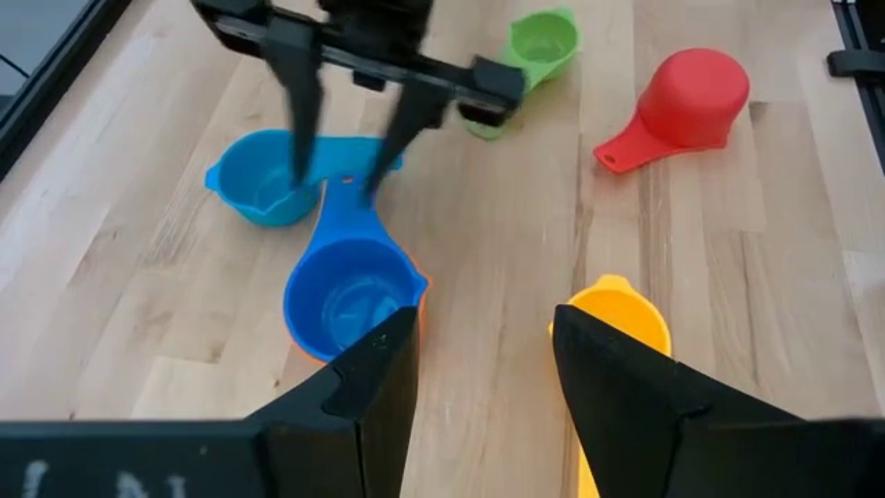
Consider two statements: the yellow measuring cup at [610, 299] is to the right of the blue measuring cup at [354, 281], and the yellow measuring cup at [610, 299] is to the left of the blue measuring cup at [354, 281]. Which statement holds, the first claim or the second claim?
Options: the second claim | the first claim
the first claim
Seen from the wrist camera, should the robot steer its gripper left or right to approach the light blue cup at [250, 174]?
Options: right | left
left
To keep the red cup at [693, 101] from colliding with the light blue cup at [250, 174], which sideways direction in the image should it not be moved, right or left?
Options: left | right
left
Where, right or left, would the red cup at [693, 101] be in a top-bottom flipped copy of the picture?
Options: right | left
right
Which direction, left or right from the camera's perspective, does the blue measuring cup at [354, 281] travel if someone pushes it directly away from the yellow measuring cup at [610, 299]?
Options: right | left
left
